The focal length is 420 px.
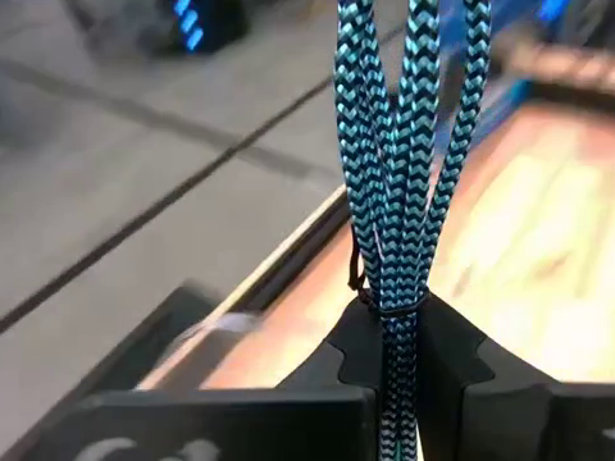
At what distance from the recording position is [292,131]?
217.2 centimetres

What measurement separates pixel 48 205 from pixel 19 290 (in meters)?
0.519

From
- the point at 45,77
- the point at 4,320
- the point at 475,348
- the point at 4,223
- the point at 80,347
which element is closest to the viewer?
the point at 475,348

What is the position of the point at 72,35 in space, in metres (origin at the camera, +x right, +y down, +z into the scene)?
(-2.019, -1.691, 3.811)

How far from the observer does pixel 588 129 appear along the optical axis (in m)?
0.511

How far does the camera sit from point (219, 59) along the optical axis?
3.012 m

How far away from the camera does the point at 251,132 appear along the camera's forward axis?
2.225 m

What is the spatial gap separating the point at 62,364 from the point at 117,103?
187.8 centimetres

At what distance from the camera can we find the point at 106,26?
313.1 cm

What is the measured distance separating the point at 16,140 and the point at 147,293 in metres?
1.700

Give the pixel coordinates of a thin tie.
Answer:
(378, 304)

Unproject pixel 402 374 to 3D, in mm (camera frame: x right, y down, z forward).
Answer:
(20, 30, 84)

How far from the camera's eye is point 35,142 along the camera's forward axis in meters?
2.524

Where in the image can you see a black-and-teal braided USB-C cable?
[400, 141]

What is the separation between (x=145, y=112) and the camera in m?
2.589

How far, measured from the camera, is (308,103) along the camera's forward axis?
236.1 cm

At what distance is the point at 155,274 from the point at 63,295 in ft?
1.113

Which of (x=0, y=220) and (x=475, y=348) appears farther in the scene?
(x=0, y=220)

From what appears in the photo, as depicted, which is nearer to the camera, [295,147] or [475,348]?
[475,348]
